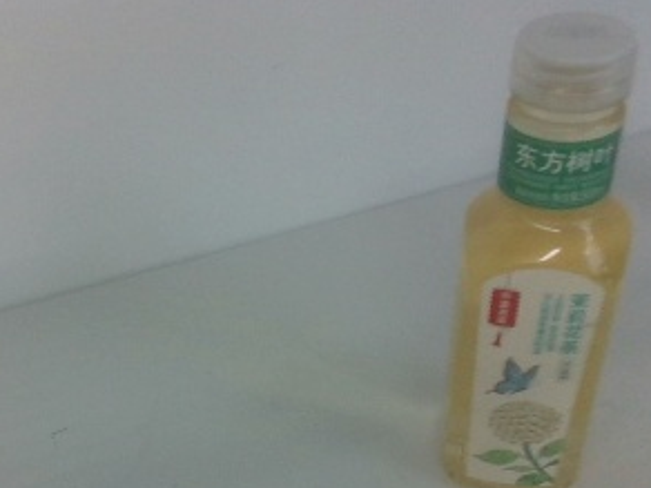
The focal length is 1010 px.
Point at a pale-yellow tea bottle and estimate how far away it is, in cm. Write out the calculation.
Position in the image: (547, 223)
Edge pixels: (465, 244), (627, 260)
Size in the image = √((627 - 465)² + (260 - 244)²) = 163 px
Physical size ≈ 5.8 cm
Depth = focal length · physical size / size in the image = 1010 · 5.8 / 163 = 35.9 cm
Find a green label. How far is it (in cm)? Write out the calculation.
Position in the image: (556, 174)
Edge pixels: (500, 165), (611, 172)
Size in the image = √((611 - 500)² + (172 - 165)²) = 111 px
Physical size ≈ 3.8 cm
Depth = focal length · physical size / size in the image = 1010 · 3.8 / 111 = 34.6 cm
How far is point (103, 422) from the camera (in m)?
0.522
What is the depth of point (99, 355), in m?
0.564
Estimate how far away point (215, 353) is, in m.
0.556
